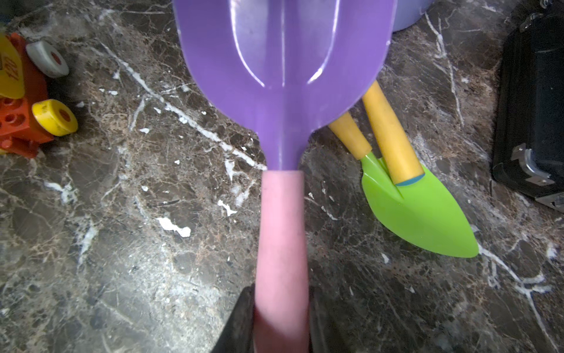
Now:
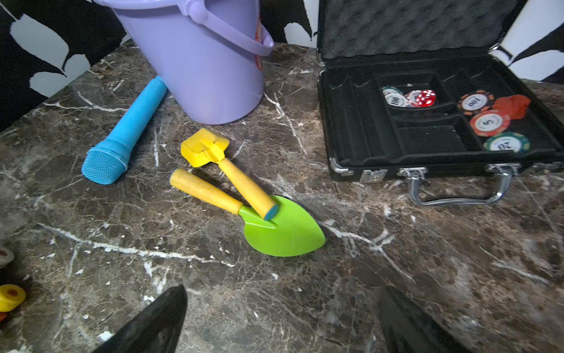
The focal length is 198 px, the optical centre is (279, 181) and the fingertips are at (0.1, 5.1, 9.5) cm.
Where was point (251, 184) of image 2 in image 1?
[401, 132]
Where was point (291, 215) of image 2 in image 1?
[426, 195]
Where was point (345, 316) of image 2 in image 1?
[461, 349]
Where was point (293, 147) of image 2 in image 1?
[446, 107]
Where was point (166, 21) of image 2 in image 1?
out of view
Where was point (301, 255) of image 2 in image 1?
[424, 250]
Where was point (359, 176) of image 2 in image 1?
[550, 191]
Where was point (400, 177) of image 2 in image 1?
out of view
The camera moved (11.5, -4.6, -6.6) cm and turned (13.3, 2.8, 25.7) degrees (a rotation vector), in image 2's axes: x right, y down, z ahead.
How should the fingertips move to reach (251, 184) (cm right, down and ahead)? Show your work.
Same point in image 1: (401, 132)
Lens distortion: small
Corrected for the turn = (401, 132) rotated by (-13.3, -2.8, -25.7) degrees = (361, 136)
Shift in x = 361 - 251 = 110 px
Pixels from centre = 361 - 279 = 82 px
Depth = (focal length * move right - pixels from centre * move ahead) / shift = (198 * 11.5 - 82 * (-6.6)) / 110 = (2277 - (-541.2)) / 110 = 2818.2 / 110 = 25.6 cm
Right of the camera = (x - centre x) * depth / focal length = (251 - 279) * 25.6 / 198 = -3.6 cm
Down from the camera = (y - centre y) * depth / focal length = (184 - 181) * 25.6 / 198 = 0.4 cm
From the fingertips = (right, down, depth) - fingertips = (-3.6, 0.4, 25.6) - (0.1, 5.1, 9.5) = (-3.7, -4.7, 16.1) cm
Between the fingers? no
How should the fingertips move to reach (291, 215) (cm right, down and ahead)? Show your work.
Same point in image 1: (426, 195)
Lens distortion: small
Corrected for the turn = (426, 195) rotated by (-13.3, -2.8, -25.7) degrees = (414, 177)
Shift in x = 414 - 291 = 123 px
Pixels from centre = 414 - 279 = 135 px
Depth = (focal length * move right - pixels from centre * move ahead) / shift = (198 * 11.5 - 135 * (-6.6)) / 123 = (2277 - (-891)) / 123 = 3168 / 123 = 25.8 cm
Right of the camera: about 1.6 cm
Down from the camera: about 4.1 cm
From the fingertips = (right, down, depth) - fingertips = (1.6, 4.1, 25.8) - (0.1, 5.1, 9.5) = (1.5, -1.0, 16.3) cm
Between the fingers? no
